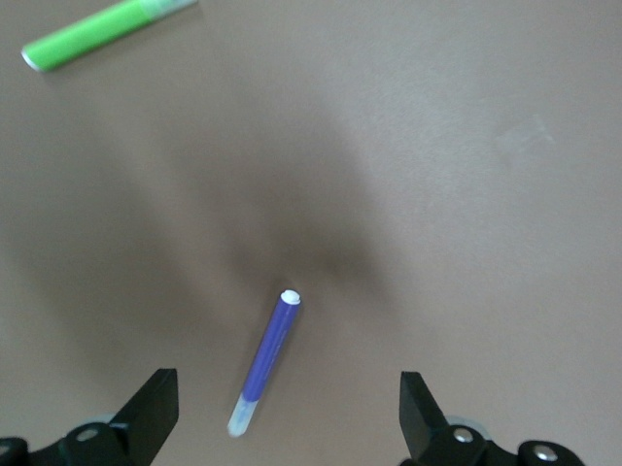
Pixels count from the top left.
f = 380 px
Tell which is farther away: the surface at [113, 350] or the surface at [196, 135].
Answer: The surface at [113, 350]
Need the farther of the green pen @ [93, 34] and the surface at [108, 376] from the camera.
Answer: The surface at [108, 376]
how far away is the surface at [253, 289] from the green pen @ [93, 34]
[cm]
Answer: ~21.2 cm
